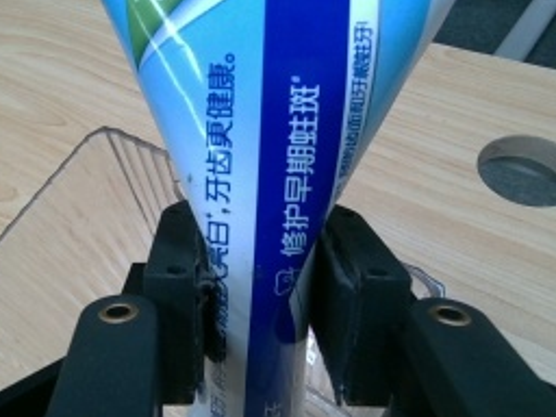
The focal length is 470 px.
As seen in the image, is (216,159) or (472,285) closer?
(216,159)

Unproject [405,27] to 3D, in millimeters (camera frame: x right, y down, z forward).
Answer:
(18, -26, 72)

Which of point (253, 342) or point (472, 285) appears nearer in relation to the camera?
point (253, 342)

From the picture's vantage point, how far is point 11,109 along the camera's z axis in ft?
1.083

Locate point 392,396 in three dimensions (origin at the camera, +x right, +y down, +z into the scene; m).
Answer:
(0.018, 0.031, 0.079)

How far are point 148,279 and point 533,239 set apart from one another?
0.219 m

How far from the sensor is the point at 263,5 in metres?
0.068

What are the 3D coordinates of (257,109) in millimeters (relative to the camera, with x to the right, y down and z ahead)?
(-3, -15, 73)

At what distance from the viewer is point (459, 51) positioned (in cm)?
32.8

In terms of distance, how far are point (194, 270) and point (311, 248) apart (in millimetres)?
21

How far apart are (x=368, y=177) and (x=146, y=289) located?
211 mm

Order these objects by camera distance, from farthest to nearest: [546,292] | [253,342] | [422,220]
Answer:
[422,220]
[546,292]
[253,342]

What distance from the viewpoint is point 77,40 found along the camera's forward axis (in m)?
0.375

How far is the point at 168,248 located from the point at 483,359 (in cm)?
5.1

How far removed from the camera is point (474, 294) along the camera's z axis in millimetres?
226

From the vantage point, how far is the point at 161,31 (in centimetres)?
7.2

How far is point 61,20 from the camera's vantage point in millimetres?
396

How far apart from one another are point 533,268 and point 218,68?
0.210m

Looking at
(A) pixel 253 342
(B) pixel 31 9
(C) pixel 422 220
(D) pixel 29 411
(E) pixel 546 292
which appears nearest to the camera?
(D) pixel 29 411

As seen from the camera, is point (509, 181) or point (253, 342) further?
point (509, 181)

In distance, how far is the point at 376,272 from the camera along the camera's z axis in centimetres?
7.9

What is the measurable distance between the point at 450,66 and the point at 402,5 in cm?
27.2

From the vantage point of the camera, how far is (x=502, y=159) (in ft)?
0.934
